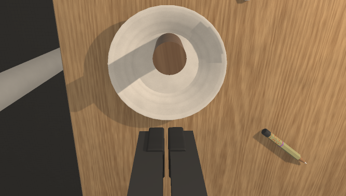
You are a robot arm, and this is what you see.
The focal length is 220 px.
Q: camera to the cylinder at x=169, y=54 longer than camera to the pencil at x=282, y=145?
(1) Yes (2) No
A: (2) No
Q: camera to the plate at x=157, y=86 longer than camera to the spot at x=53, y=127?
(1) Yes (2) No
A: (2) No
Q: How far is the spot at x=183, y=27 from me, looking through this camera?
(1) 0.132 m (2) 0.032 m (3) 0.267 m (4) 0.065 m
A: (3) 0.267 m
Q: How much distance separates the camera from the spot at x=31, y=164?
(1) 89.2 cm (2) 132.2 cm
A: (2) 132.2 cm
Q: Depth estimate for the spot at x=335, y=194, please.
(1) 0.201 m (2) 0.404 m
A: (2) 0.404 m
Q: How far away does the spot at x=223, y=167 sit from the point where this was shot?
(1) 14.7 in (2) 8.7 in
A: (1) 14.7 in
